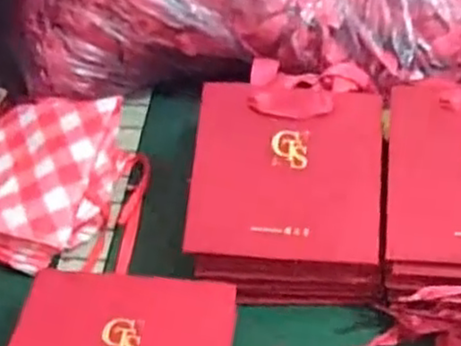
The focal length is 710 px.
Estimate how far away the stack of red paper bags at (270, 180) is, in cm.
54.1
